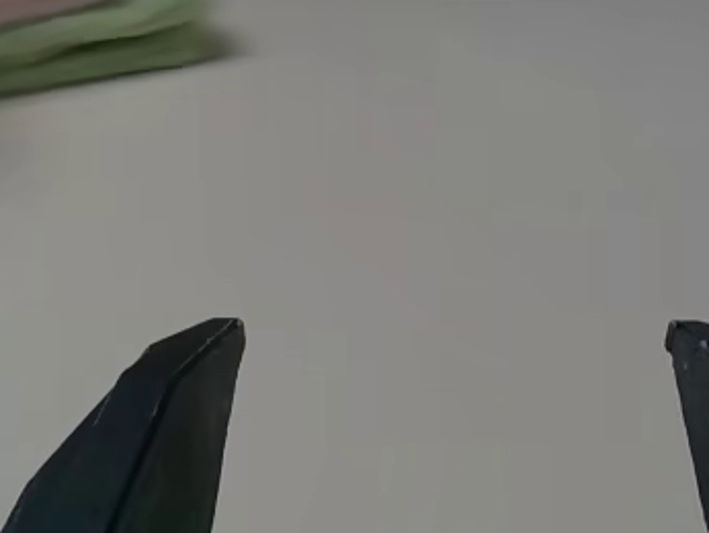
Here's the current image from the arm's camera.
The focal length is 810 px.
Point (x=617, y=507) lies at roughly 24.1 centimetres from the camera.
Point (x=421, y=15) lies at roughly 65.9 centimetres from the camera.
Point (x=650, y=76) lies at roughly 56.8 centimetres from the camera.
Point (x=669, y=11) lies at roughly 71.5 centimetres from the camera.
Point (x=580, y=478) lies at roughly 24.9 centimetres from the camera.
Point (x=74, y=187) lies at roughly 38.5 centimetres from the camera.
